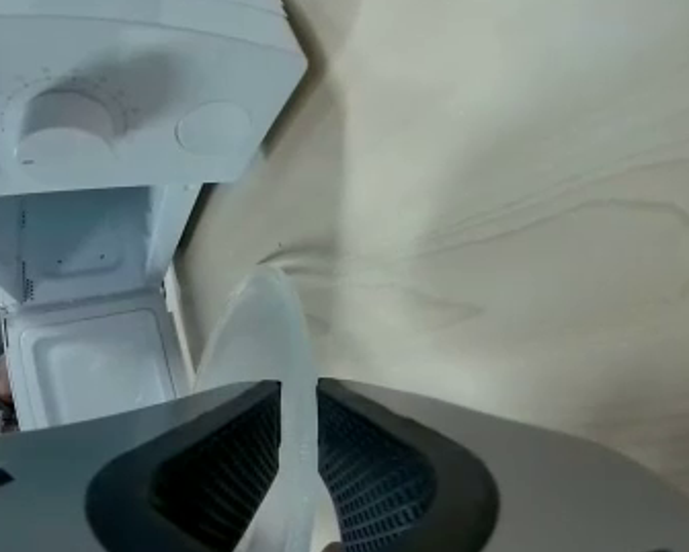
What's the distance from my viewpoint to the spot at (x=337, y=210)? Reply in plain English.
The depth is 14.6 centimeters.
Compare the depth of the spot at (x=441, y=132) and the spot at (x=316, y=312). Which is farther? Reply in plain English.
The spot at (x=316, y=312) is deeper.
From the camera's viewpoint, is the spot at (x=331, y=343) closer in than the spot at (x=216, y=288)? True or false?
true
